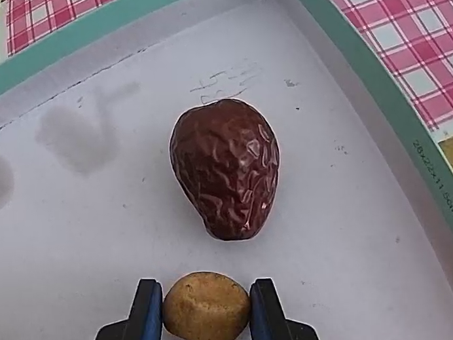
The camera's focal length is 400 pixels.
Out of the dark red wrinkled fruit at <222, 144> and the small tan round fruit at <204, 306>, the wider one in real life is the dark red wrinkled fruit.
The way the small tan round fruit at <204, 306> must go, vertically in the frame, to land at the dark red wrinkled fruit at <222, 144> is up.
